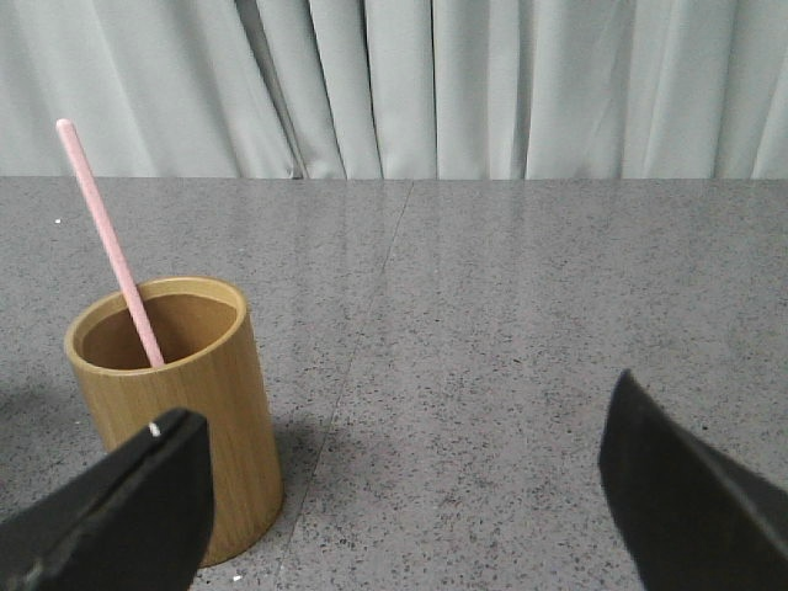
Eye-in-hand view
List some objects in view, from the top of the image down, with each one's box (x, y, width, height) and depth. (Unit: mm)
1. white curtain: [0, 0, 788, 179]; 729 mm
2. pink stick: [57, 119, 107, 248]; 298 mm
3. brown cylindrical cup: [65, 277, 217, 289]; 269 mm

